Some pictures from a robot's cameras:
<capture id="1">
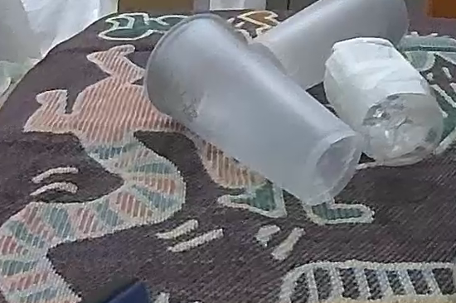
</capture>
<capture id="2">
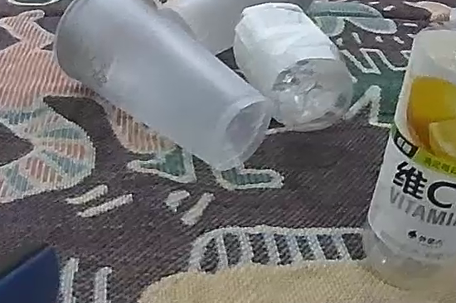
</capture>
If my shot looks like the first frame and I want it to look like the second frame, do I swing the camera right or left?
right
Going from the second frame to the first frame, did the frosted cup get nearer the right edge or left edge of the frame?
right edge
